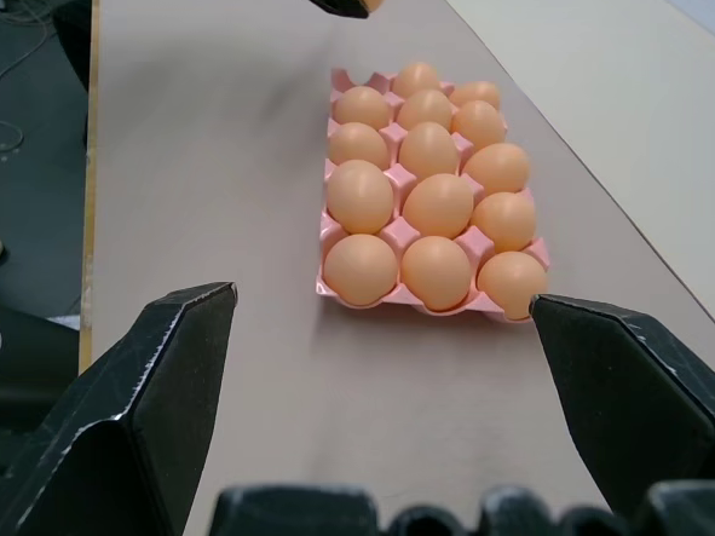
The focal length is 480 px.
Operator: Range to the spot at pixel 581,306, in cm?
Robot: About 8.6 cm.
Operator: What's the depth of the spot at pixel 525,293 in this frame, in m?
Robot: About 0.258 m.
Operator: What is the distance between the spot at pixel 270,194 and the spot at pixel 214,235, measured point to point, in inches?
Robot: About 2.1 in.
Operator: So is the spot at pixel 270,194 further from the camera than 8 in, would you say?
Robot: Yep.
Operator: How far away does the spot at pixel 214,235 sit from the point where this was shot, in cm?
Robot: About 30.0 cm.
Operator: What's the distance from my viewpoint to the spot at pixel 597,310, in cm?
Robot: About 8.1 cm.
